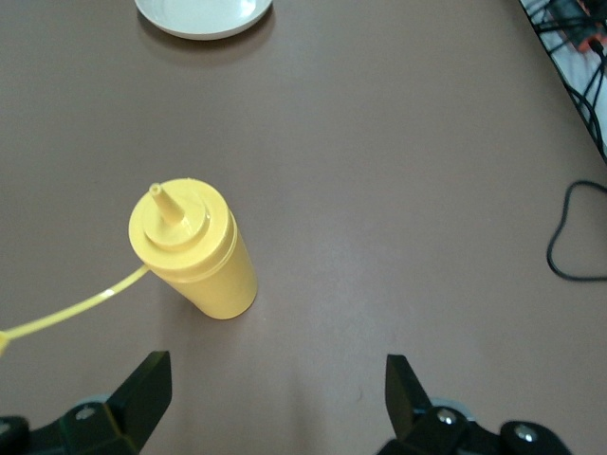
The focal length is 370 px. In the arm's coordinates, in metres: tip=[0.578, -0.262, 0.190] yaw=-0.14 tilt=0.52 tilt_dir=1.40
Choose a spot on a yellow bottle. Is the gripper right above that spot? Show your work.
Yellow bottle: at (184, 234)
Where the gripper would land: (290, 373)
Error right in the picture ~ -0.056 m
Error up in the picture ~ 0.070 m
Picture right, in the arm's axes = (cos(yaw), sin(yaw)) = (cos(-0.14), sin(-0.14)) = (0.990, -0.140)
Picture up, in the arm's axes = (-sin(yaw), cos(yaw)) = (0.140, 0.990)
Move = error right * picture right + error up * picture up = -0.056 * (0.990, -0.140) + 0.070 * (0.140, 0.990) = (-0.046, 0.077) m
New position = tip + move = (0.578, -0.262) + (-0.046, 0.077) = (0.532, -0.185) m
Length of the move = sqrt((-0.046)**2 + 0.077**2) = 0.090 m
Lined up (within 0.02 m)? 0.090 >= 0.02, so no
